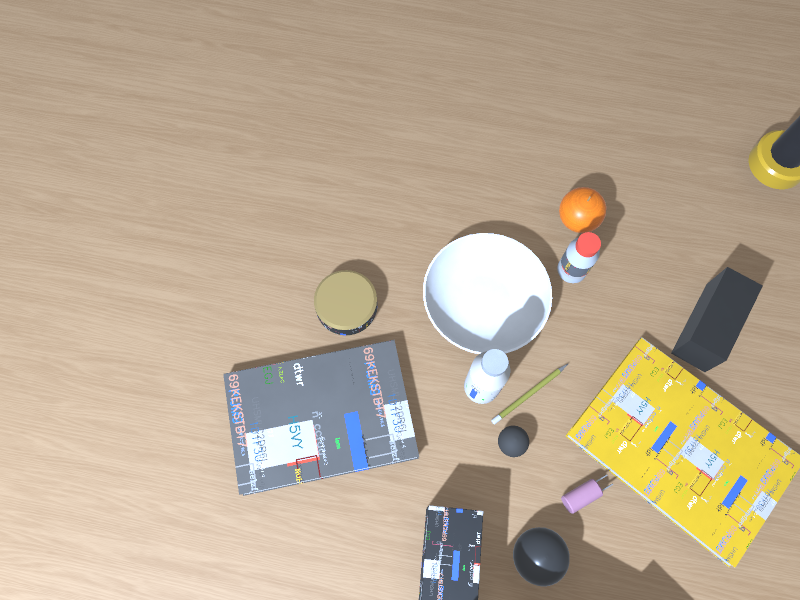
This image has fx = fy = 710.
the bowl at 487,293 z-depth: 99 cm
the ball at 513,441 observed depth: 88 cm
the pen at 528,395 to the ball at 513,441 straight line: 8 cm
d(the bowl at 487,293, the spot at pixel 629,380): 22 cm
viewer distance to the spot at pixel 343,91: 109 cm
the charger at 583,495 depth value: 88 cm
the pen at 528,395 camera range: 94 cm
